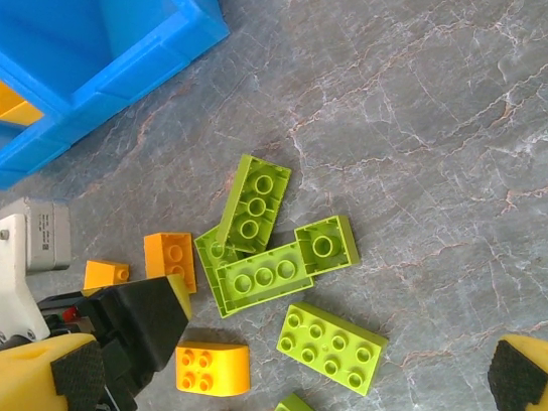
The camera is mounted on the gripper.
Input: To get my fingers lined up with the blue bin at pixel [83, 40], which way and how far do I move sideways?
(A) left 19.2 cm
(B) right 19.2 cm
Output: (A)
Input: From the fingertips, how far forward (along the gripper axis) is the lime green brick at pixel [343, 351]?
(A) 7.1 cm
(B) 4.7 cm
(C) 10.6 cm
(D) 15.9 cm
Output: (C)
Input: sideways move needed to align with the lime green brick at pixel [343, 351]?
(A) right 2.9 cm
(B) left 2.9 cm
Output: (A)
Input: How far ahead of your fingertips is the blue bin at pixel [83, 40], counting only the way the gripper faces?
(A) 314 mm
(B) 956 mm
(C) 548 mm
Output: (A)
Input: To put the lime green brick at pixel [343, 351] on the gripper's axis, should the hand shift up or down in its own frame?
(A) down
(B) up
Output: (A)
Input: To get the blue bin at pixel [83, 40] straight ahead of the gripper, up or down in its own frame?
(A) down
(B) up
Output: (B)
